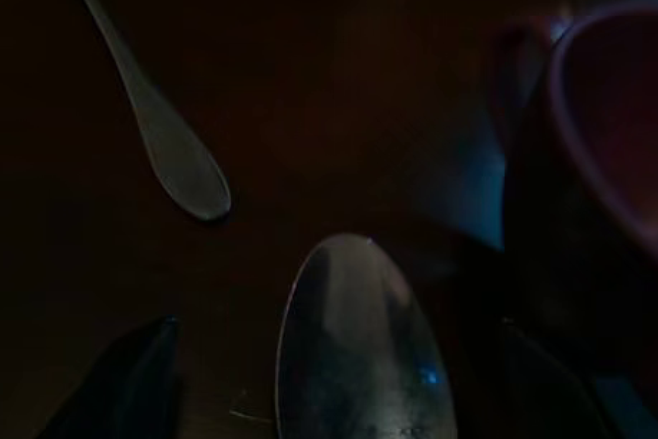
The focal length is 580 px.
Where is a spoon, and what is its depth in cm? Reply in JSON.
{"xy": [361, 385], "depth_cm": 14.1}
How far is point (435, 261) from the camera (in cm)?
15.1
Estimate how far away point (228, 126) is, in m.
0.172
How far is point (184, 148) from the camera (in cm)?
16.6
